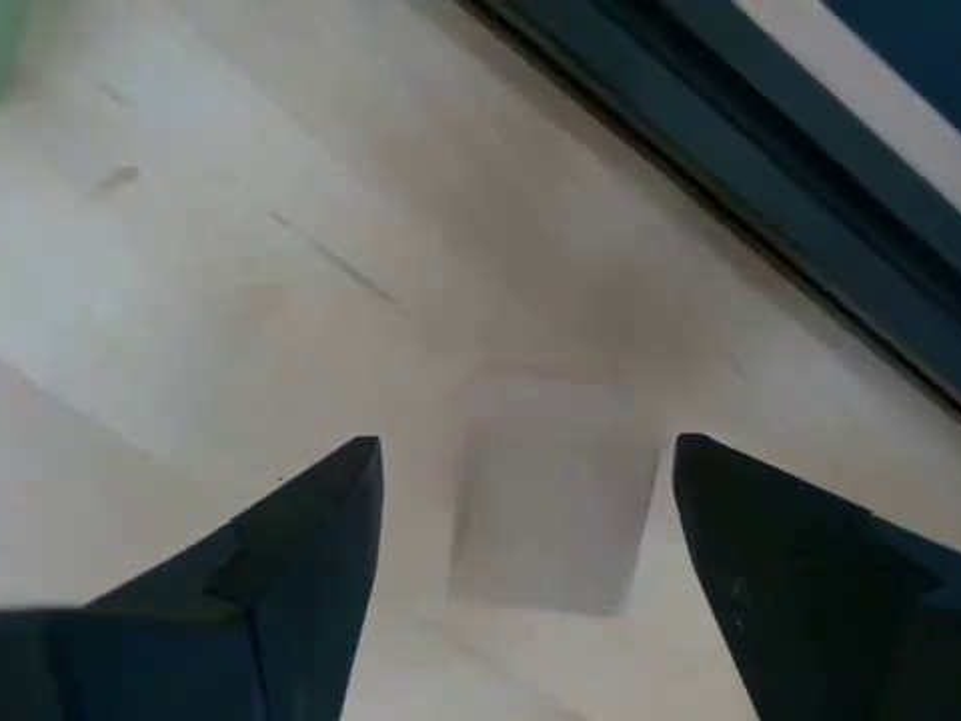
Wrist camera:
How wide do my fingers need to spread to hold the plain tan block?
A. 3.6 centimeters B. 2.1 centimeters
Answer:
A
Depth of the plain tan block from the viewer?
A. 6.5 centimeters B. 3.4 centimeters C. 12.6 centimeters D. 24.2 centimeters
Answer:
C
